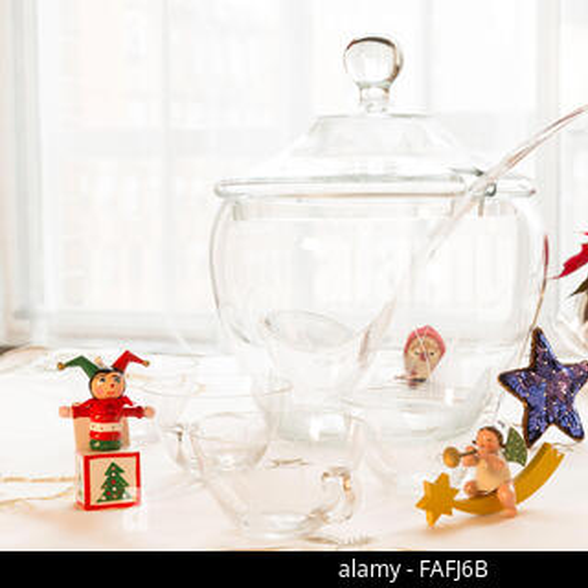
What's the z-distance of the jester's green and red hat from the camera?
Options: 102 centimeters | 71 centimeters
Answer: 102 centimeters
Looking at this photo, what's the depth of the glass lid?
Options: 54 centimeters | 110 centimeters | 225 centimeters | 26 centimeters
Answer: 110 centimeters
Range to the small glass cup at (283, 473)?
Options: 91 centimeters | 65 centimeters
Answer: 91 centimeters
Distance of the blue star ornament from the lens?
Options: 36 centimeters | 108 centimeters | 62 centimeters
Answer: 108 centimeters
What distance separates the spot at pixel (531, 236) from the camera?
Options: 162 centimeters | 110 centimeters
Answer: 110 centimeters
